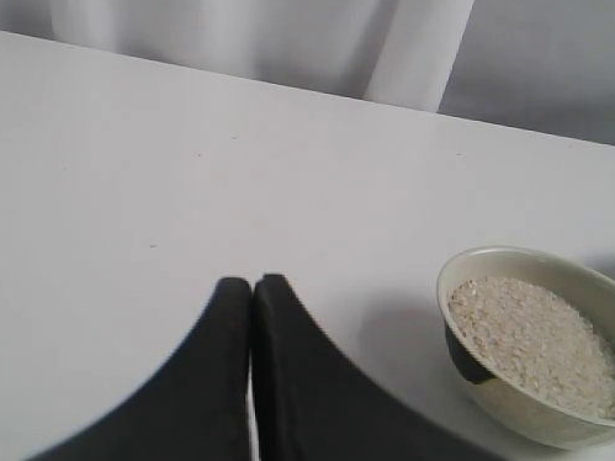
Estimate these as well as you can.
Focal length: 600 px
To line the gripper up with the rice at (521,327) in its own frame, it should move 0.154 m right and 0.126 m down.
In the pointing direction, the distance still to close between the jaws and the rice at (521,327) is 0.194 m.
